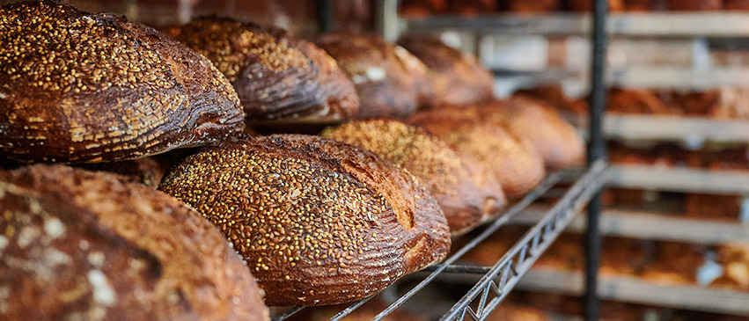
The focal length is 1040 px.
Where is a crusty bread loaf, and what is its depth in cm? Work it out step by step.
Pixel: (313, 215)
Edge pixels: (168, 175), (445, 254)
Apparent span = √((445 − 168)² + (254 − 175)²) = 288 px
True span ≈ 23.0 cm
Distance from the camera = focal length × true span / apparent span = 1040 × 23.0 / 288 = 83.1 cm
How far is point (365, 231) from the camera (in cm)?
82.7
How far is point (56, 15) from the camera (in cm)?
81.2
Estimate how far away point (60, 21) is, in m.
0.81
